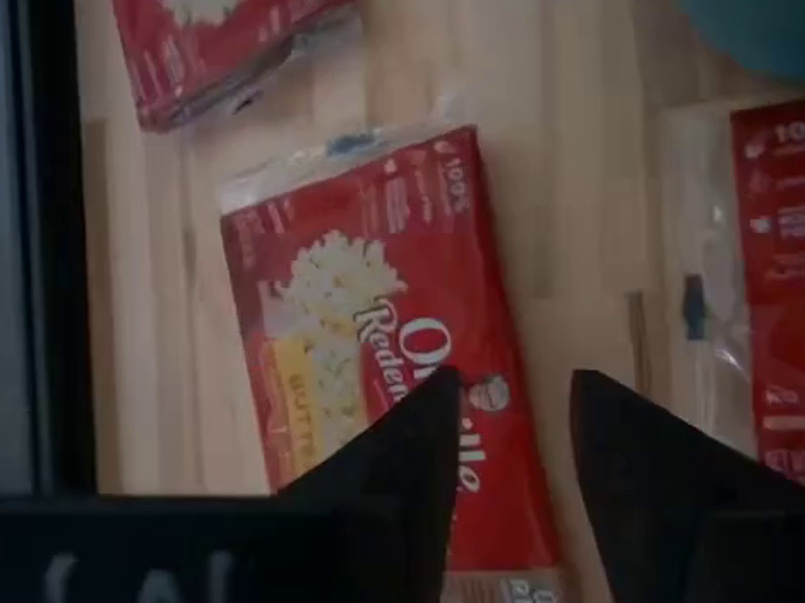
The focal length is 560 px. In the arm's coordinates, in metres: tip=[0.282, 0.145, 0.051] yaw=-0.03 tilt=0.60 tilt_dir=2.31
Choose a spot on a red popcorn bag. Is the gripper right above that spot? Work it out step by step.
Red popcorn bag: pixel (334, 297)
Going straight down, the gripper lands at: (593, 378)
Offset right in the picture ≈ -0.083 m
Offset up in the picture ≈ 0.025 m
Picture right, in the arm's axes = (cos(yaw), sin(yaw)) = (cos(-0.03), sin(-0.03)) = (1.000, -0.030)
Picture up, in the arm's axes = (-sin(yaw), cos(yaw)) = (0.030, 1.000)
Move = offset right × picture right + offset up × picture up = -0.083 × (1.000, -0.030) + 0.025 × (0.030, 1.000) = (-0.082, 0.027) m
Goal = tip + move = (0.282, 0.145) + (-0.082, 0.027) = (0.200, 0.172) m
Distance to move = √((-0.082)² + 0.027²) = 0.086 m
Lined up (within 0.02 m)? 0.086 ≥ 0.02, so no
